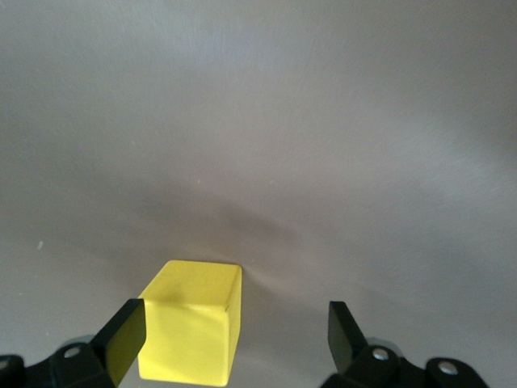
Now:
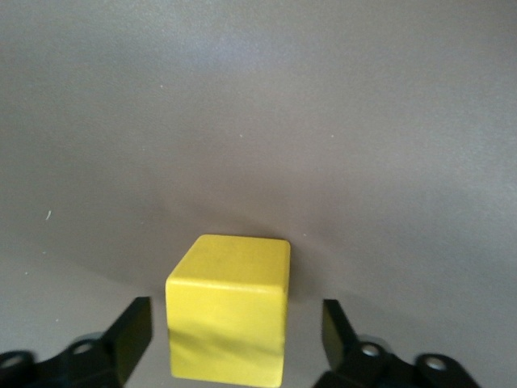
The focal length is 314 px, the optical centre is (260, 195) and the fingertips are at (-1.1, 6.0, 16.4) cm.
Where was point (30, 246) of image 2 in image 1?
[24, 271]
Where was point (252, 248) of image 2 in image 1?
[208, 273]
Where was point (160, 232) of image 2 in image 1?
[135, 258]
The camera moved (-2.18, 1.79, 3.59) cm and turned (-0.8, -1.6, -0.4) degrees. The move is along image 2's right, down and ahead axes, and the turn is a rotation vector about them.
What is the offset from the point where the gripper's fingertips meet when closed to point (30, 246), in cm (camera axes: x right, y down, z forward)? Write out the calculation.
Same point in image 1: (24, 271)
Lens distortion: small, but the parallax is too slight for a reliable depth
Depth ≈ 18.1 cm
Right of the camera ≈ -13.5 cm
Down from the camera ≈ 3.0 cm
Offset = (right, down, depth) - fingertips = (-13.5, 3.0, 18.1) - (-1.1, 6.0, 16.4) = (-12.4, -3.0, 1.7) cm
If I closed now, would that point be between the fingertips? no
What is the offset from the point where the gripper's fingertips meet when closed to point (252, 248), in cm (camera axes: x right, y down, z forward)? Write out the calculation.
Same point in image 1: (208, 273)
Lens distortion: small
Without the rotation = (208, 273) rotated by (0.8, 1.6, 0.4) degrees = (217, 268)
Shift in x = 217 - 252 = -35 px
Pixels from centre = 217 - 260 = -43 px
Depth = (focal length · move right - pixels from centre · move ahead) / shift = (314 · (-2.18) - (-43) · 3.59) / (-35) = (-684.52 - (-154.37)) / (-35) = -530.15 / (-35) = 15.1 cm
Right of the camera = (x - centre x) · depth / focal length = (252 - 260) · 15.1 / 314 = -0.4 cm
Down from the camera = (y - centre y) · depth / focal length = (248 - 195) · 15.1 / 314 = 2.5 cm
Offset = (right, down, depth) - fingertips = (-0.4, 2.5, 15.1) - (-1.1, 6.0, 16.4) = (0.7, -3.5, -1.3) cm
If I closed now, would that point be between the fingertips? no
